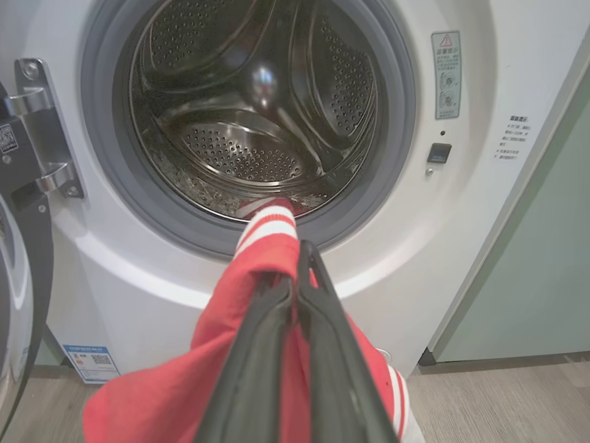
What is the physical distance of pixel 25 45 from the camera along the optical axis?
24.9cm

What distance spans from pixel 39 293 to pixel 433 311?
0.500 m

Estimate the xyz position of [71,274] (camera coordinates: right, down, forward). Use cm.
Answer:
(-28.2, 6.6, 38.4)

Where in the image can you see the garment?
(255, 259)

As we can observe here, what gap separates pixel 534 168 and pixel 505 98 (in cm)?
12.0

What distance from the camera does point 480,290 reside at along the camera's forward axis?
451mm

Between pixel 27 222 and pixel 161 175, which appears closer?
pixel 27 222

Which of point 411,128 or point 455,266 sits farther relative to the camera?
point 455,266

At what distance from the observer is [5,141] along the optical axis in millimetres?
246

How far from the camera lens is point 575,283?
465 millimetres

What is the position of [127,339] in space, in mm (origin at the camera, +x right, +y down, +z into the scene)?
(-256, 180, 468)

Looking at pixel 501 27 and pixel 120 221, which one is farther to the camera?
pixel 120 221

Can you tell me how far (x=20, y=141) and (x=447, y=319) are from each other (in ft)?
2.025

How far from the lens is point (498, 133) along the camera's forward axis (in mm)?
297

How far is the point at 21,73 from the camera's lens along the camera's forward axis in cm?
25.7

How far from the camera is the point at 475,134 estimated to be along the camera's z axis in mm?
307

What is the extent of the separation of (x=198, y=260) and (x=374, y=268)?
9.37 inches

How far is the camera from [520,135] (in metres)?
0.300
